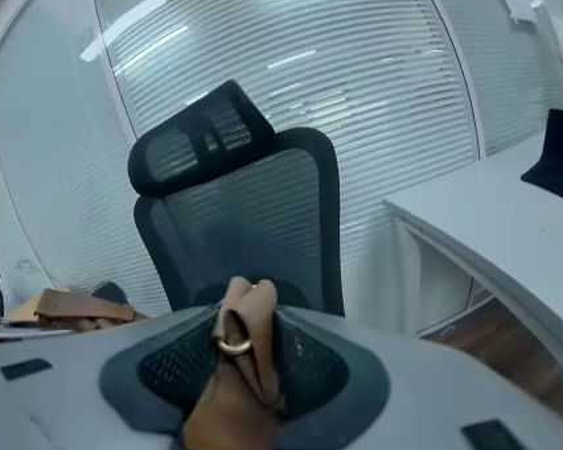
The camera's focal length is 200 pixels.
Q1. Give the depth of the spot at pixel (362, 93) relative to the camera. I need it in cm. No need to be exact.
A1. I'd say 49 centimetres.

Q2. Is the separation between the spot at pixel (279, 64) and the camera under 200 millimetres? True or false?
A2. false

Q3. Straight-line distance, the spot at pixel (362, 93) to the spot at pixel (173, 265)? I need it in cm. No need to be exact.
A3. Just about 71 centimetres.

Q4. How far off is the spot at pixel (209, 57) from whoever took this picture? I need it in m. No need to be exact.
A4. 0.42 metres.

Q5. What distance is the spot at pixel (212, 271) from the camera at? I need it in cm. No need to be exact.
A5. 46 centimetres, roughly.

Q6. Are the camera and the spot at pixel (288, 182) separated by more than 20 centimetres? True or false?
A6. true

